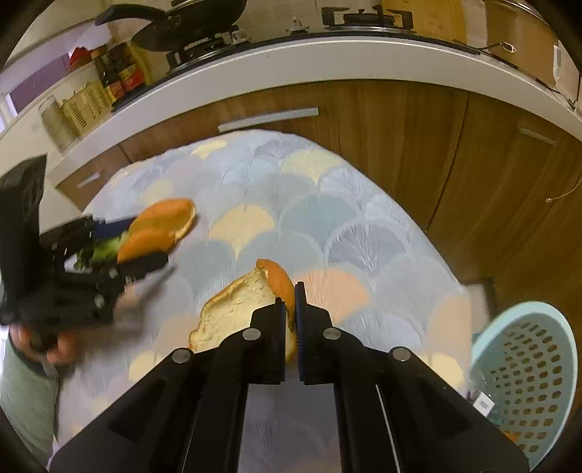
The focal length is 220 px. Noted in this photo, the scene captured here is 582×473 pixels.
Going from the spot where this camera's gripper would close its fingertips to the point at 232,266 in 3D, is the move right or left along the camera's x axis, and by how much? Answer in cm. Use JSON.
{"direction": "left", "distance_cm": 4.5}

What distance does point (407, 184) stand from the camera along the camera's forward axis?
35.1 cm

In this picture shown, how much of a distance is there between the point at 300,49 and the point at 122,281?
11.05 inches

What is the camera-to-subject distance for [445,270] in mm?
133

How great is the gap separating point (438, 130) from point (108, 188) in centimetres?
54.7

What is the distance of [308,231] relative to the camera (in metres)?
0.170

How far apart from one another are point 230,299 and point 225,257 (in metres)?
0.055

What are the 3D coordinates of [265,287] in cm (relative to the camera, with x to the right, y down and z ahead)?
(-1.4, 2.9, 12.3)

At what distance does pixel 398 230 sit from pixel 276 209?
0.100 metres

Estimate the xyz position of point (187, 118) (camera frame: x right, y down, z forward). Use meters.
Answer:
(-0.153, -0.176, 0.276)

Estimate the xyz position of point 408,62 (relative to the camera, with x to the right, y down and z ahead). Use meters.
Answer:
(0.139, -0.204, 0.176)

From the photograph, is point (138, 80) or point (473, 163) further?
point (138, 80)

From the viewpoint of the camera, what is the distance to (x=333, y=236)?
0.535ft

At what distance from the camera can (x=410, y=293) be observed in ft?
0.423

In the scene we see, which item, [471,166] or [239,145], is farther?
[471,166]

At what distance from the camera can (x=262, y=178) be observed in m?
0.213

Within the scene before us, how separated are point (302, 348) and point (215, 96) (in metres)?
0.298

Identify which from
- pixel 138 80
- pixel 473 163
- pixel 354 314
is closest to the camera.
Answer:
pixel 354 314

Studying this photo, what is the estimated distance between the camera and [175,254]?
18.5cm

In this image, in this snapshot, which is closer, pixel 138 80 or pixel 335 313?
pixel 335 313

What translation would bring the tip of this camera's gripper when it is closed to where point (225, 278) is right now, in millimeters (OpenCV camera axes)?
(-49, -5, 32)

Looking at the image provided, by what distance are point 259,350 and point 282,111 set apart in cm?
28.5

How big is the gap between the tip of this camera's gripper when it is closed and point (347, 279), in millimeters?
40

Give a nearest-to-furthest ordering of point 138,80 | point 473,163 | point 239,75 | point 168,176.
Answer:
1. point 239,75
2. point 168,176
3. point 473,163
4. point 138,80

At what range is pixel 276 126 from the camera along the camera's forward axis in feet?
0.941

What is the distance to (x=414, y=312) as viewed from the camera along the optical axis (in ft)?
0.398

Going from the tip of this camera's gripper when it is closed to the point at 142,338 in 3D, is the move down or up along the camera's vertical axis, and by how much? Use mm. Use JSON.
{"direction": "down", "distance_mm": 49}
